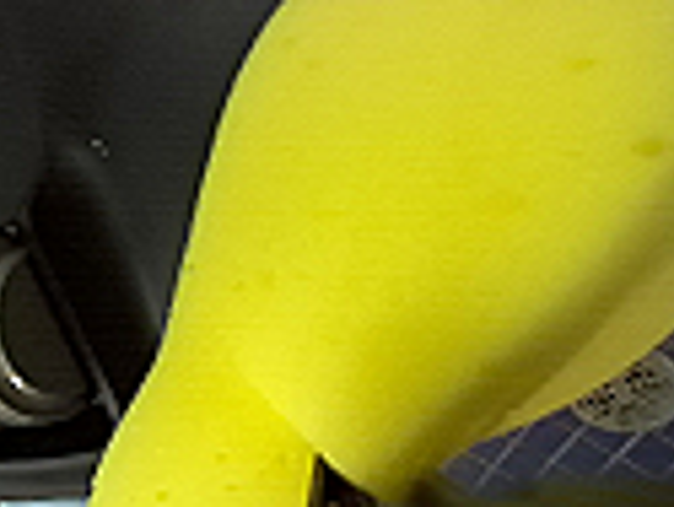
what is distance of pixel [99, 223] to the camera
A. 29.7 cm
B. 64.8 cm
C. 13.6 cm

A. 29.7 cm

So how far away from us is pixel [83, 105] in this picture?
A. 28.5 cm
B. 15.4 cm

A. 28.5 cm

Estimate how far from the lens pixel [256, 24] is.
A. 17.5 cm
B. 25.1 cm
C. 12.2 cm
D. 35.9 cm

B. 25.1 cm

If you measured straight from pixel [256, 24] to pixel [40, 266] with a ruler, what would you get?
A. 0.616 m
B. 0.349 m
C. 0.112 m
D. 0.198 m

D. 0.198 m

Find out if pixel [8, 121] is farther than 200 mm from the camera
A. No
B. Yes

B. Yes

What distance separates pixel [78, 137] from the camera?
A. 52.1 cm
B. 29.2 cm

B. 29.2 cm

